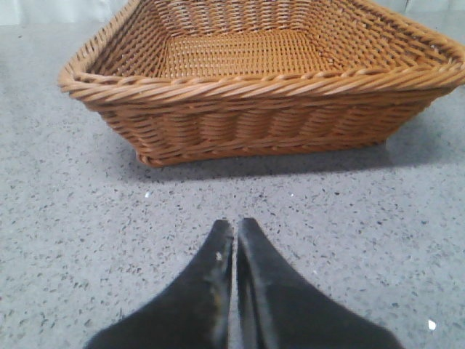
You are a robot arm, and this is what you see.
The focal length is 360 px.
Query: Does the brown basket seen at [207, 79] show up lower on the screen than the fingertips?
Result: No
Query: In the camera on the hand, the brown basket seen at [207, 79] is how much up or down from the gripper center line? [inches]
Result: Up by 1.8 inches
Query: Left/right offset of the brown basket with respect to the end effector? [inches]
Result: Left by 0.5 inches
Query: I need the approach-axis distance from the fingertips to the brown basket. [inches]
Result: 3.6 inches
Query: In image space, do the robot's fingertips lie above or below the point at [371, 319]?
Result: Above
